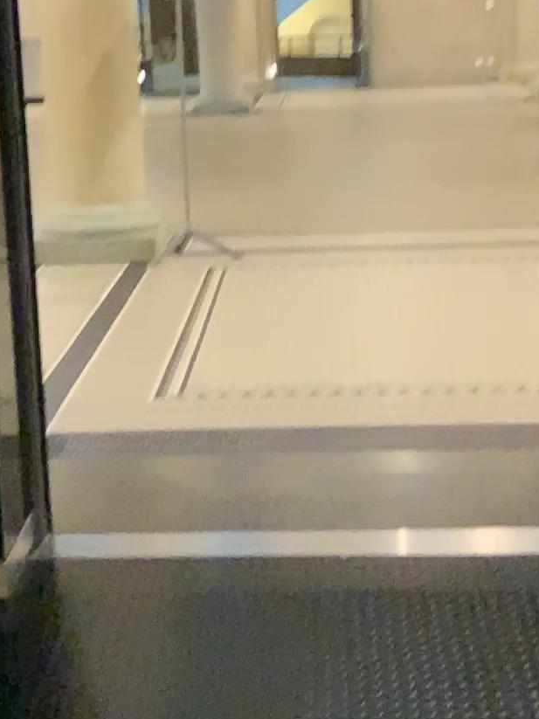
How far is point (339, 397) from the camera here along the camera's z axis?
4.68m

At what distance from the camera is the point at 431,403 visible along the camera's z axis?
460 cm

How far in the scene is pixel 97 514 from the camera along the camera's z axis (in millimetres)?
3943

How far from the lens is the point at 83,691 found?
299 cm

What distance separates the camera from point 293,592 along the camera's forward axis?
11.1 feet

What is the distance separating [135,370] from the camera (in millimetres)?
4975
